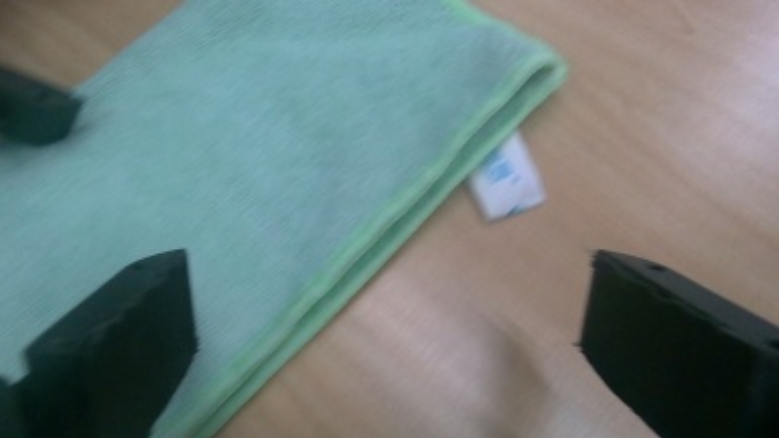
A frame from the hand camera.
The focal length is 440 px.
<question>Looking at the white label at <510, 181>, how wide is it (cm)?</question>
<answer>Maybe 2.2 cm.</answer>
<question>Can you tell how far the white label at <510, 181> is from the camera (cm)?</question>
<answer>Looks like 13.9 cm.</answer>
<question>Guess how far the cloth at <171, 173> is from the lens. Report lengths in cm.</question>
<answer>14.1 cm.</answer>
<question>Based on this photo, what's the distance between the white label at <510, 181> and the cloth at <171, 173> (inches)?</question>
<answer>4.3 in</answer>
